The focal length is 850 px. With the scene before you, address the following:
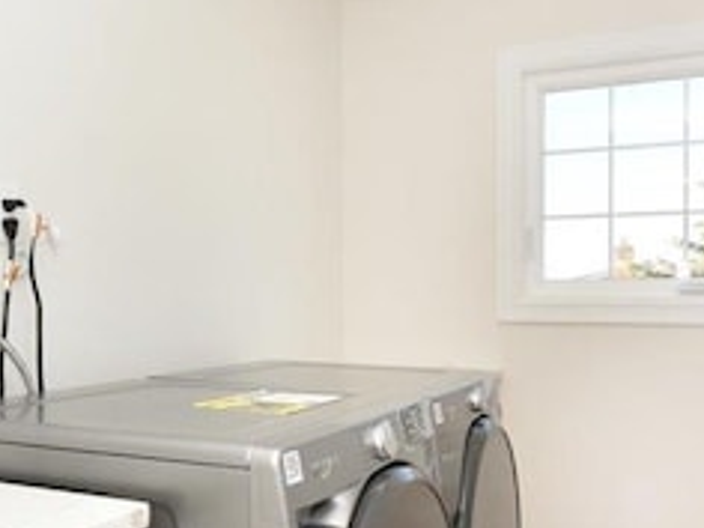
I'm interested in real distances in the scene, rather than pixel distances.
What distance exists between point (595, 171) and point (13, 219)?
6.96 feet

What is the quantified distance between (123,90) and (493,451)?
1199 millimetres

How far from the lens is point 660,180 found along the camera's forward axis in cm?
302

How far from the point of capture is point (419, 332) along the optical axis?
3.25m

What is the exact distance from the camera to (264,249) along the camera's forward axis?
271 centimetres

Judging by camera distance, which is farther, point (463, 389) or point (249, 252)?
point (249, 252)

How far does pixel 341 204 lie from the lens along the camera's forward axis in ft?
11.0

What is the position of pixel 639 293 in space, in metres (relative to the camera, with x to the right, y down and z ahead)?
(0.96, 0.11, 2.99)

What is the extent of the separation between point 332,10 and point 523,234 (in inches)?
44.7

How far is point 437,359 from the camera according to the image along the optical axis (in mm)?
3223

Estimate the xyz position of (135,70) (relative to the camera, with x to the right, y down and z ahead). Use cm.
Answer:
(-54, -47, 207)

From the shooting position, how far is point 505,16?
320 cm

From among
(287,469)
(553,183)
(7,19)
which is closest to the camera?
(287,469)

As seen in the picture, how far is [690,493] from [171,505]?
2.33 metres

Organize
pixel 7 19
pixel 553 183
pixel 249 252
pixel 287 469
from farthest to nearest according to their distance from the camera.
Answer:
pixel 553 183, pixel 249 252, pixel 7 19, pixel 287 469

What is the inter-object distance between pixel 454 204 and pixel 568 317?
0.58m

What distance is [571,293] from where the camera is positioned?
306cm

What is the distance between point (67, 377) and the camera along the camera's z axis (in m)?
1.78

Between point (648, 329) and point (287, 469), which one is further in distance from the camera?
point (648, 329)

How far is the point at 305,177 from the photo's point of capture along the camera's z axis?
304 cm

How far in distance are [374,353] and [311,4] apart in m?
1.32

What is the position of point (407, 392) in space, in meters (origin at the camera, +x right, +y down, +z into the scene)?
(0.10, 0.25, 1.62)
